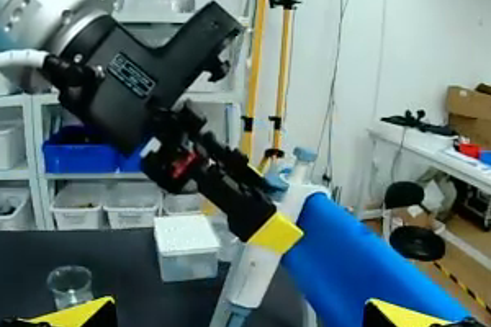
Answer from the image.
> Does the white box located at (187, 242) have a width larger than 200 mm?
No.
